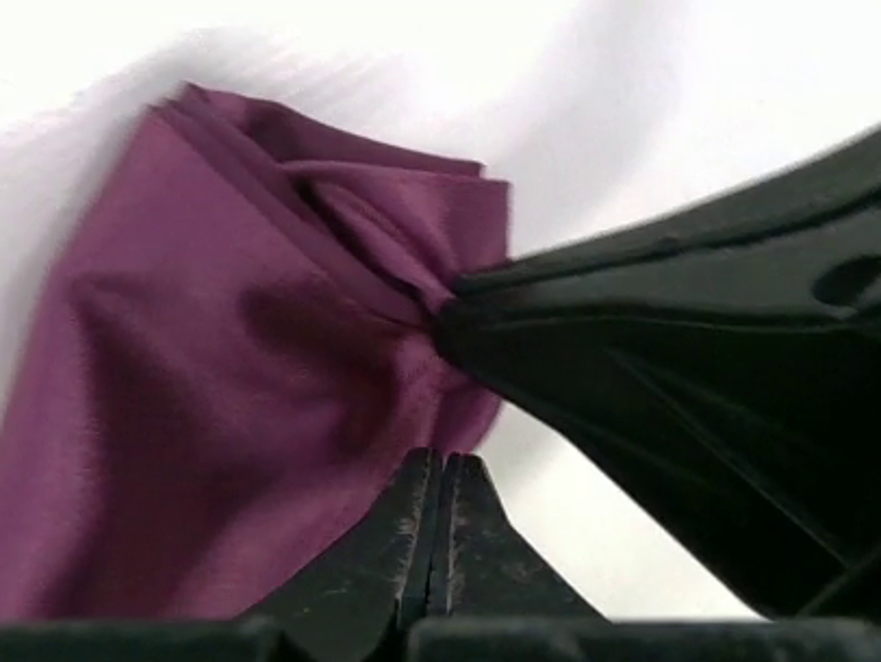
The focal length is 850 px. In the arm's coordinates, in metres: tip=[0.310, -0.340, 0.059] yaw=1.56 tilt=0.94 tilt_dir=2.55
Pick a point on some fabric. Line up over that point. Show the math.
Fabric: pixel (235, 372)
Going straight down, the gripper lands at: (386, 443)
Offset right in the image ≈ -0.027 m
Offset up in the image ≈ 0.017 m
Image right, in the arm's axes = (cos(yaw), sin(yaw)) = (cos(1.56), sin(1.56)) = (0.011, 1.000)
Image up, in the arm's axes = (-sin(yaw), cos(yaw)) = (-1.000, 0.011)
Move = offset right × image right + offset up × image up = -0.027 × (0.011, 1.000) + 0.017 × (-1.000, 0.011) = (-0.017, -0.027) m
Goal = tip + move = (0.310, -0.340) + (-0.017, -0.027) = (0.293, -0.367) m
Distance to move = √((-0.017)² + (-0.027)²) = 0.032 m
Lined up already (within 0.02 m)? 0.032 ≥ 0.02, so no
